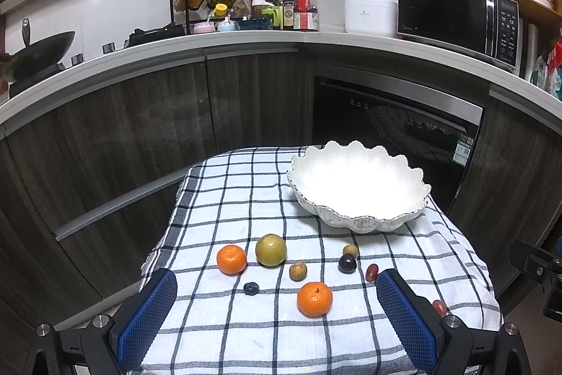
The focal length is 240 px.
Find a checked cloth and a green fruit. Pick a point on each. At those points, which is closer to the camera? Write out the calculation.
Checked cloth: at (236, 368), depth ≈ 23.1 cm
Green fruit: at (269, 247), depth ≈ 34.5 cm
Depths: 23.1 < 34.5
Answer: checked cloth
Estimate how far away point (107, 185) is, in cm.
55.4
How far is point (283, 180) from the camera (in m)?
0.555
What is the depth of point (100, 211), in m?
0.566
